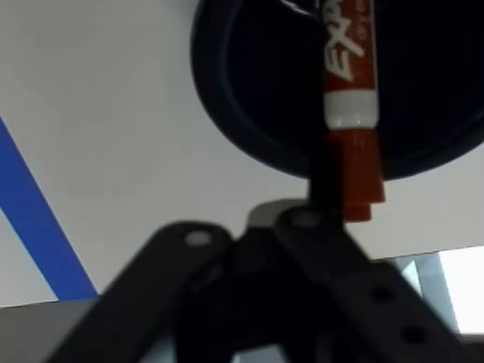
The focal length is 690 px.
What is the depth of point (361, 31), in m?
0.207
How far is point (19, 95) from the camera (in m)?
0.302
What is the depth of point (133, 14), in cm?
28.0
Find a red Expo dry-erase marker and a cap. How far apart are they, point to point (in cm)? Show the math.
Red Expo dry-erase marker: pixel (352, 35), depth ≈ 20.6 cm
Cap: pixel (362, 161), depth ≈ 20.2 cm
Offset across the image ≈ 3.7 cm
Depth offset = 20.6 - 20.2 = 0.4 cm
Straight-line distance = sqrt(offset across the image^2 + depth offset^2) = sqrt(3.7^2 + 0.4^2) = 3.7 cm
